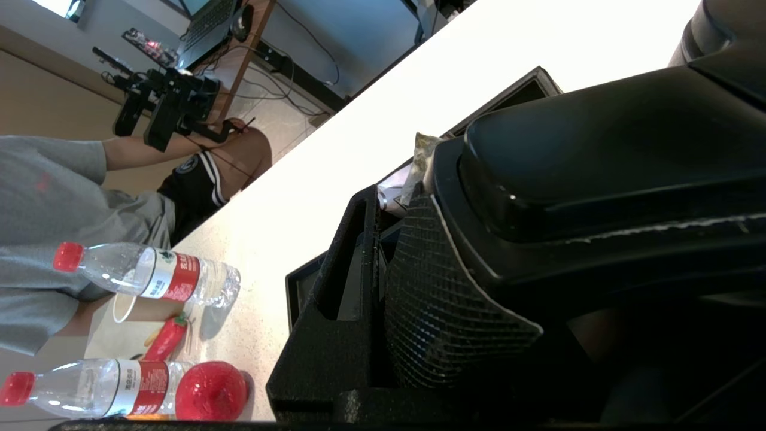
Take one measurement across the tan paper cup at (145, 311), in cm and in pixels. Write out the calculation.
Physical span ≈ 9.0 cm
Edges: (112, 307), (173, 316)
Span in pixels = √((173 - 112)² + (316 - 307)²) = 62 px
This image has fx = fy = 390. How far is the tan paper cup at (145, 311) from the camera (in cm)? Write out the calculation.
Depth = focal length × physical span / span in pixels = 390 × 9.0 / 62 = 56.6 cm
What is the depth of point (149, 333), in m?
0.71
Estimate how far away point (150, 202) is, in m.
1.17
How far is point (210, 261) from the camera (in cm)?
54.7
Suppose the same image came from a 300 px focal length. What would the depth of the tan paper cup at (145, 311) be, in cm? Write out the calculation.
Depth = focal length × physical span / span in pixels = 300 × 9.0 / 62 = 43.5 cm
